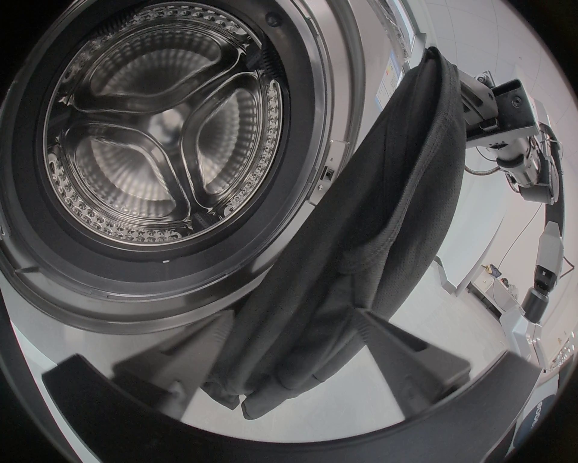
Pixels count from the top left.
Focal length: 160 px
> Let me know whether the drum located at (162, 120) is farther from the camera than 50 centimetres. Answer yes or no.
no
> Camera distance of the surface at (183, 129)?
26.9 centimetres
